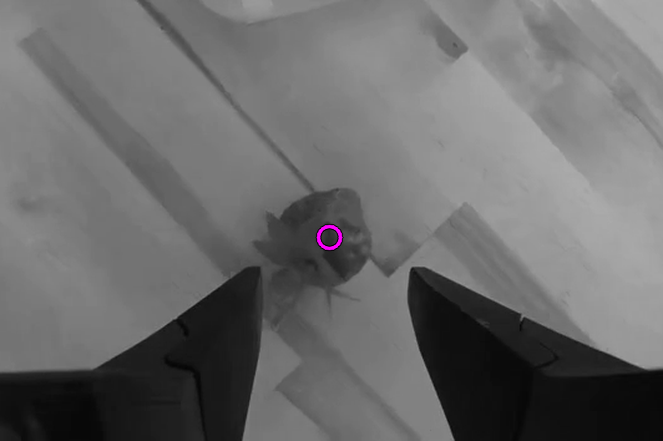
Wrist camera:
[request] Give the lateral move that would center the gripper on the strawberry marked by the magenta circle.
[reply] Left 0.4 cm.
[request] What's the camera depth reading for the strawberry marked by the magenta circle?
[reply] 12.4 cm.
